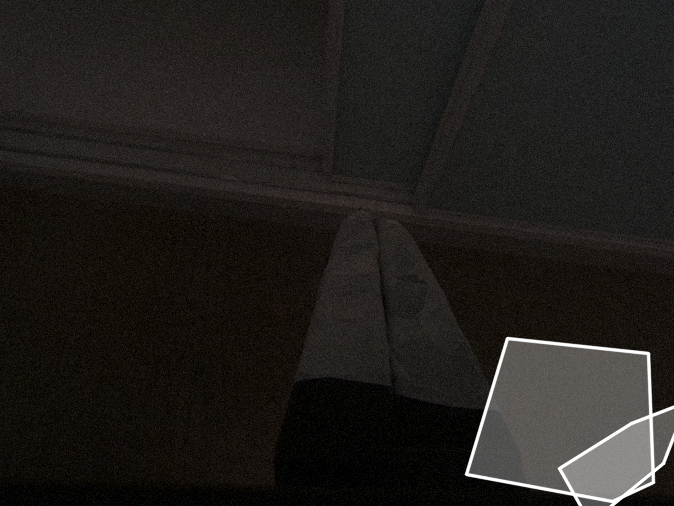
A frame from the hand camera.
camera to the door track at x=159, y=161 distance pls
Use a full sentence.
The distance between the camera and the door track at x=159, y=161 comes out to 0.753 m.

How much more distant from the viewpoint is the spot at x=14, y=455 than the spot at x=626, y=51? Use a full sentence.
In this image, the spot at x=14, y=455 is behind the spot at x=626, y=51 by roughly 0.164 m.

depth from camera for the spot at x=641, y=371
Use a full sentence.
The estimated depth of the spot at x=641, y=371 from the camera is 0.727 m.

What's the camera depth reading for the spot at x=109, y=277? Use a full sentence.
From the viewpoint of this photo, the spot at x=109, y=277 is 0.736 m away.

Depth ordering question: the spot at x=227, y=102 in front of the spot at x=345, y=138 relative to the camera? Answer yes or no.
No.

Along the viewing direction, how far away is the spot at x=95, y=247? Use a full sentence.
The spot at x=95, y=247 lies at roughly 0.756 m from the camera.

